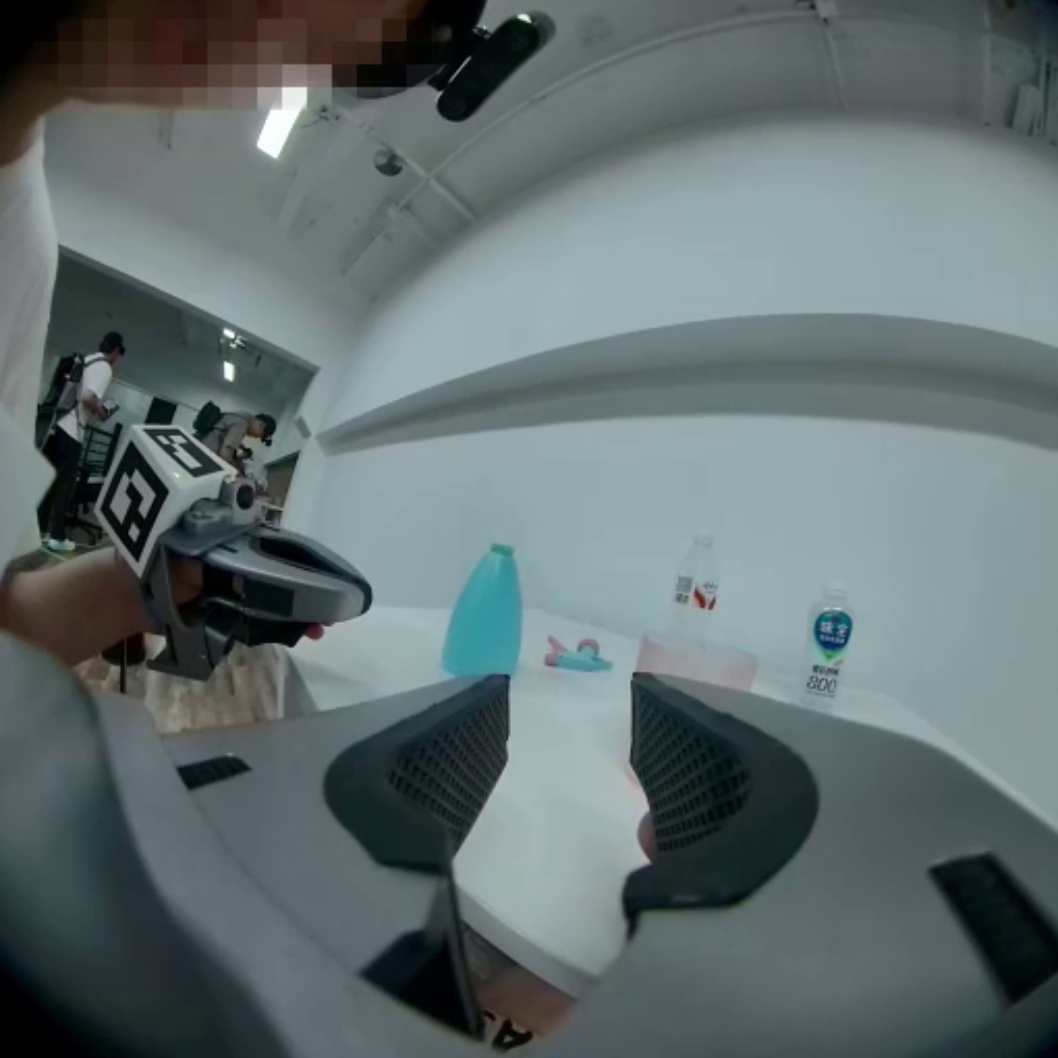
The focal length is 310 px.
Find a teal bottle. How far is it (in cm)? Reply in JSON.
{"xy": [488, 610], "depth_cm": 29.9}
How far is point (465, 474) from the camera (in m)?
1.195
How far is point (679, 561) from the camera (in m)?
0.704
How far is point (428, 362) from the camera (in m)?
1.307
